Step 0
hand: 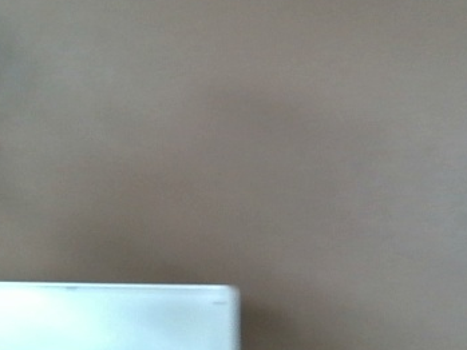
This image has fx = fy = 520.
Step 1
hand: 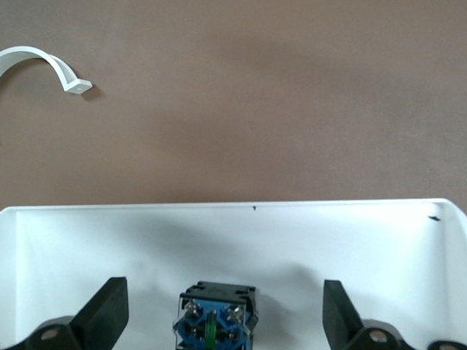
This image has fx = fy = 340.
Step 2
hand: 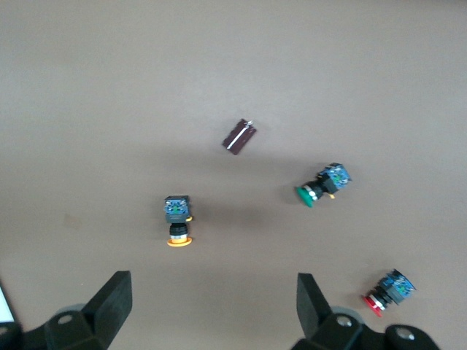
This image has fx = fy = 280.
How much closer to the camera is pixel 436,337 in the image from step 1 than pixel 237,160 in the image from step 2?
29.2 cm
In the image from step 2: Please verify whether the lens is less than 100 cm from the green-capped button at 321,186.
yes
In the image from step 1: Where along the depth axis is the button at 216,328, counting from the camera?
16.2 cm
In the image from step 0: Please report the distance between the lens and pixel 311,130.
48.1 cm
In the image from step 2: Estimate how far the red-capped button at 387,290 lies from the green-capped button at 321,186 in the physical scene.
21.2 cm
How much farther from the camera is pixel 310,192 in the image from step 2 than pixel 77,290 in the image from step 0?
14.0 cm
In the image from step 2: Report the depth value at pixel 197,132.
44.8 cm
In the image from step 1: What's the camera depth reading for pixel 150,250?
20.2 cm
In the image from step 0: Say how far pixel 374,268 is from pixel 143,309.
24.3 cm
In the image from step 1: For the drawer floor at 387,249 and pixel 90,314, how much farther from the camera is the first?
4.8 cm
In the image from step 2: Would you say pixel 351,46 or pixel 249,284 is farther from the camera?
pixel 249,284
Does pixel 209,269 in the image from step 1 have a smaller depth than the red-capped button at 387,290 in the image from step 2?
yes
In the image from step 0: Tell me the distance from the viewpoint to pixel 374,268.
45.1 cm
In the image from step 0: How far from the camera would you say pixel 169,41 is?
53.2 cm
